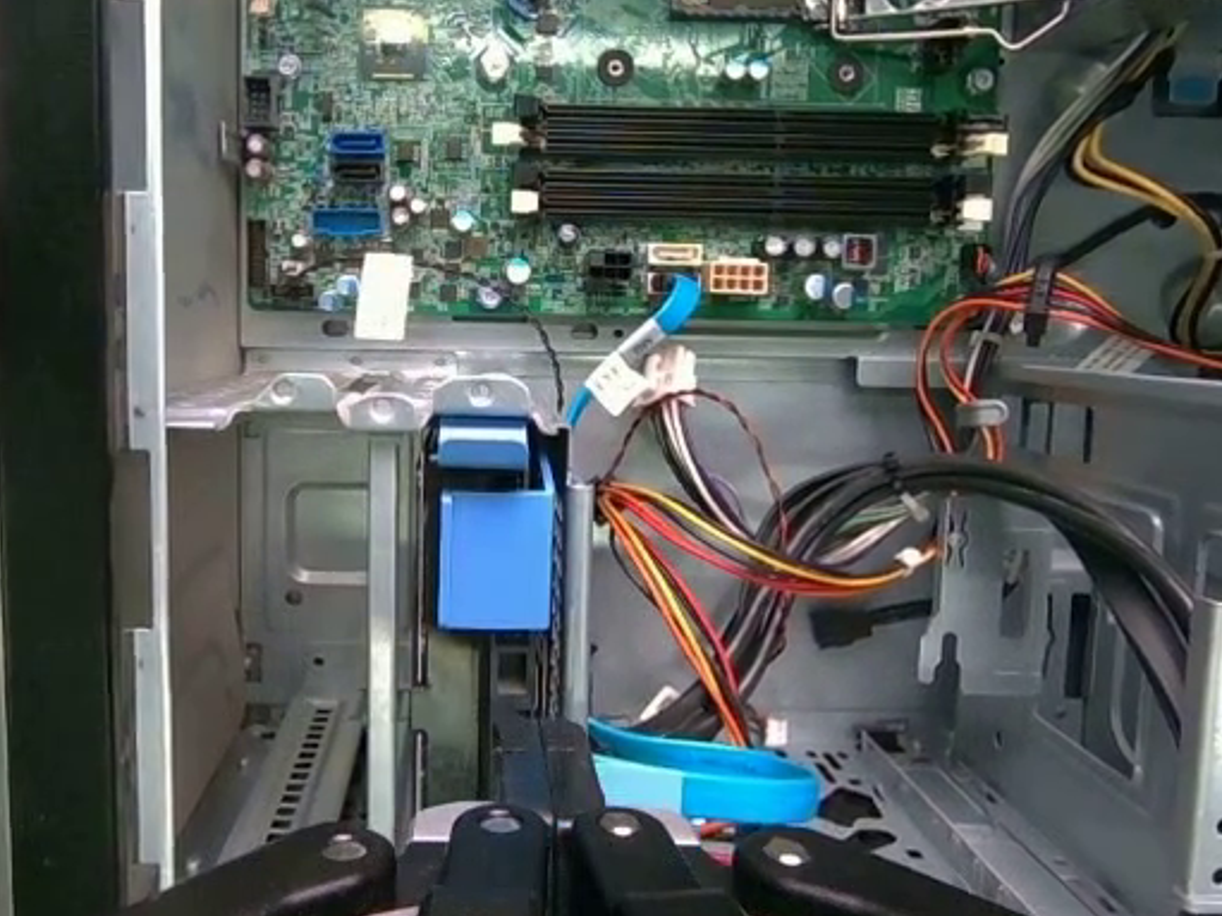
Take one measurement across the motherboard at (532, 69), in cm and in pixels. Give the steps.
Actual size ≈ 24.3 cm
Edges: (245, 69), (998, 69)
Apparent size = 998 - 245 = 753 px
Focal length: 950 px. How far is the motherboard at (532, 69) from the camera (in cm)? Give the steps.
Distance from the camera = focal length × actual size / apparent size = 950 × 24.3 / 753 = 30.7 cm
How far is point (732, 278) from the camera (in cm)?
30.2
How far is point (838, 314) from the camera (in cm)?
31.1
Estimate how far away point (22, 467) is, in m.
0.158
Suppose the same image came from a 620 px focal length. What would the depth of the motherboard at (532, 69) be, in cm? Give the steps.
Distance from the camera = focal length × actual size / apparent size = 620 × 24.3 / 753 = 20.0 cm
